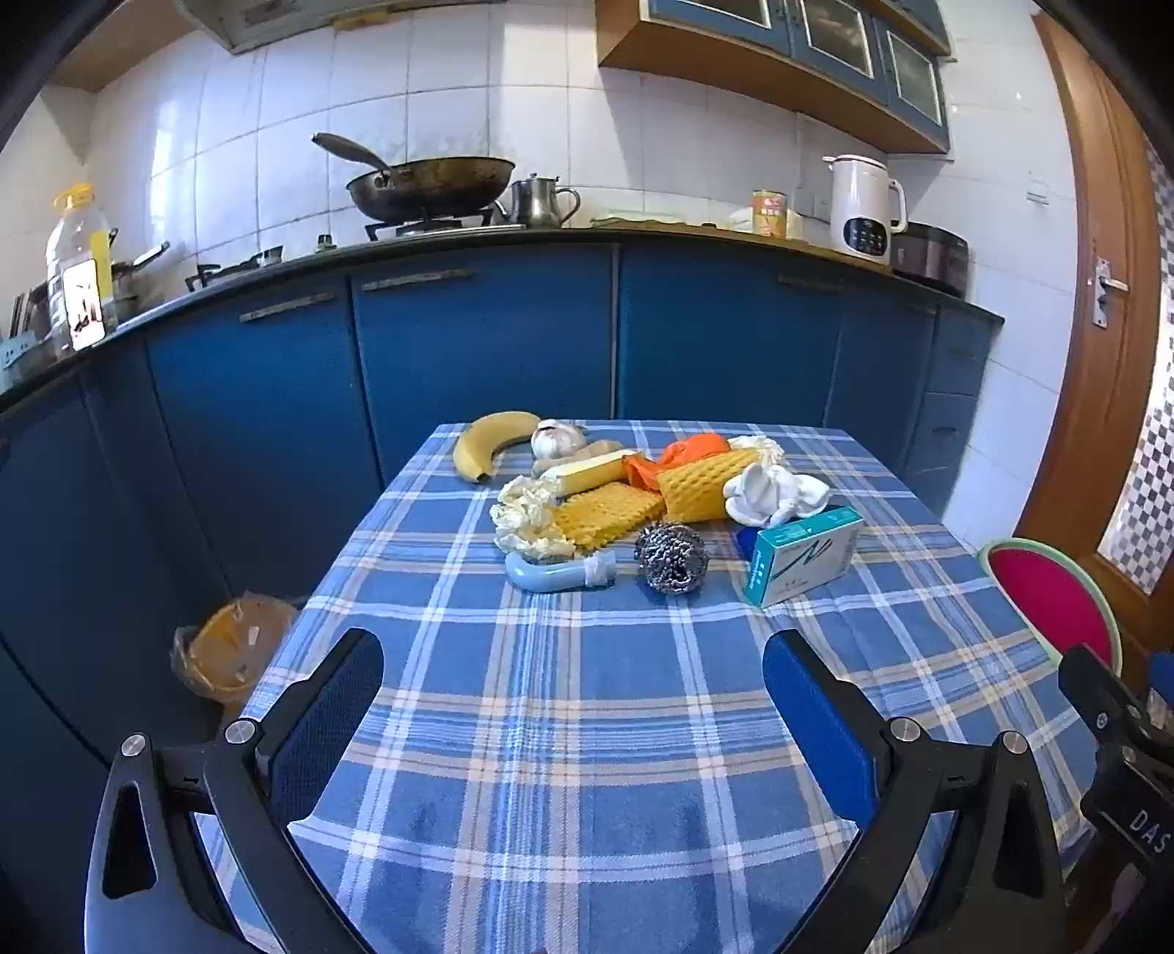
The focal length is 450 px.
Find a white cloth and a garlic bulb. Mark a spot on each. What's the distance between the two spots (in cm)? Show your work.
White cloth: pixel (764, 494), depth ~ 29.1 cm
Garlic bulb: pixel (556, 439), depth ~ 43.9 cm
Difference in the image plane ~ 15.8 cm
Depth difference = 43.9 - 29.1 = 14.8 cm
Total distance = sqrt(difference in the image plane**2 + depth difference**2) = sqrt(15.8**2 + 14.8**2) = 21.6 cm
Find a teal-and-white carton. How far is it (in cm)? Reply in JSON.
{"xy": [800, 555], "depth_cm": 25.7}
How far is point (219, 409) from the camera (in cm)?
53.5
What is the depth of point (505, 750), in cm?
18.8
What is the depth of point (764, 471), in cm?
28.7
